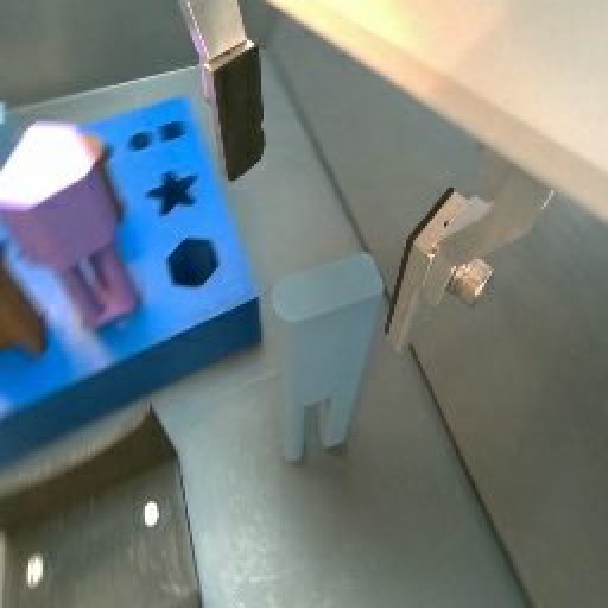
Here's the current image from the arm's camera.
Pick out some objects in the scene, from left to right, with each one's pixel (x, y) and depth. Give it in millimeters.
- purple hexagonal peg: [60, 205], 204 mm
- dark metal tray: [103, 521], 260 mm
- blue shape sorter board: [179, 243], 317 mm
- light blue plastic peg: [328, 314], 171 mm

